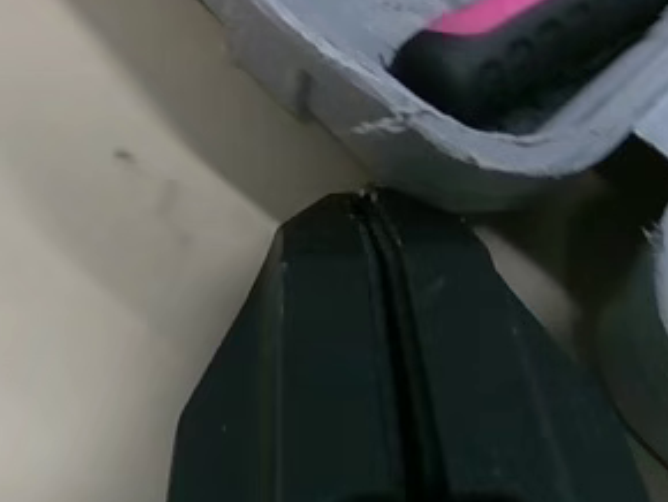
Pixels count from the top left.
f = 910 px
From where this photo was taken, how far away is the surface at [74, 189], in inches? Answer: 3.8 inches
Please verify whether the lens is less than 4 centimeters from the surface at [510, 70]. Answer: no
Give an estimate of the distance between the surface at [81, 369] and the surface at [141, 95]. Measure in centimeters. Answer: 3.1 centimeters
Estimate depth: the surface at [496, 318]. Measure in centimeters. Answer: 7.0 centimeters
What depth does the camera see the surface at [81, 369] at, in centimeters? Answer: 9.0 centimeters
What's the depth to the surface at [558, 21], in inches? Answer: 3.6 inches
